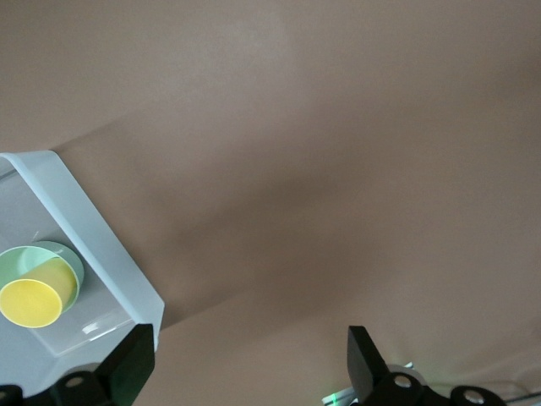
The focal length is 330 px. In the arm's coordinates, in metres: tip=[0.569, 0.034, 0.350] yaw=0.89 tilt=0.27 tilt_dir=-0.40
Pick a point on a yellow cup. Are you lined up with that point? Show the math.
Yellow cup: pixel (34, 301)
Spot straight below the gripper: (247, 167)
Error right in the image: about -0.289 m
Error up in the image: about -0.145 m
Image right, in the arm's axes = (cos(yaw), sin(yaw)) = (cos(0.89), sin(0.89)) = (0.629, 0.777)
Image up, in the arm's axes = (-sin(yaw), cos(yaw)) = (-0.777, 0.629)
Move = error right * image right + error up * image up = -0.289 * (0.629, 0.777) + (-0.145) * (-0.777, 0.629) = (-0.069, -0.316) m
Target = tip + move = (0.569, 0.034) + (-0.069, -0.316) = (0.500, -0.282) m
Length of the move = sqrt((-0.069)^2 + (-0.316)^2) = 0.323 m
Lined up (within 0.02 m)? 0.323 >= 0.02, so no
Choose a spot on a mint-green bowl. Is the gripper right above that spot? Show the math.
Mint-green bowl: pixel (62, 258)
Spot straight below the gripper: (247, 167)
Error right in the image: about -0.280 m
Error up in the image: about -0.118 m
Image right, in the arm's axes = (cos(yaw), sin(yaw)) = (cos(0.89), sin(0.89)) = (0.629, 0.777)
Image up, in the arm's axes = (-sin(yaw), cos(yaw)) = (-0.777, 0.629)
Move = error right * image right + error up * image up = -0.280 * (0.629, 0.777) + (-0.118) * (-0.777, 0.629) = (-0.084, -0.292) m
Target = tip + move = (0.569, 0.034) + (-0.084, -0.292) = (0.485, -0.258) m
Length of the move = sqrt((-0.084)^2 + (-0.292)^2) = 0.304 m
Lined up (within 0.02 m)? 0.304 >= 0.02, so no
